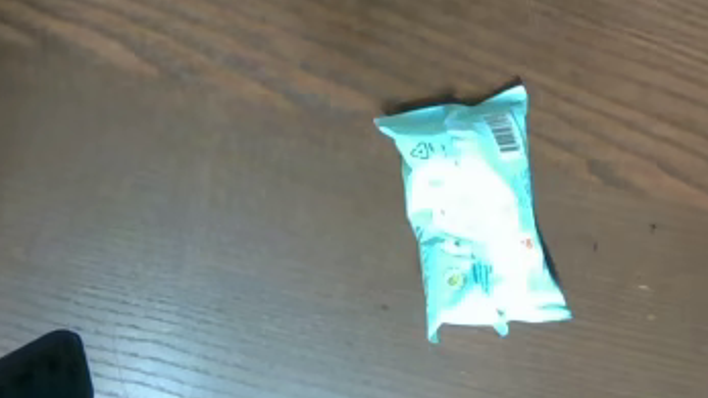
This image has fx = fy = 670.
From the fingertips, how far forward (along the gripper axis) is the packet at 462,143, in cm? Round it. 23
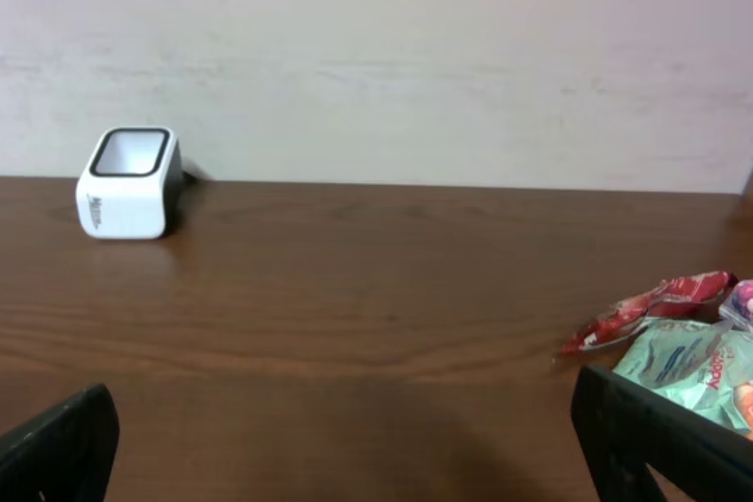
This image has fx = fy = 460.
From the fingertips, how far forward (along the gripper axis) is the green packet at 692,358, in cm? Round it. 17
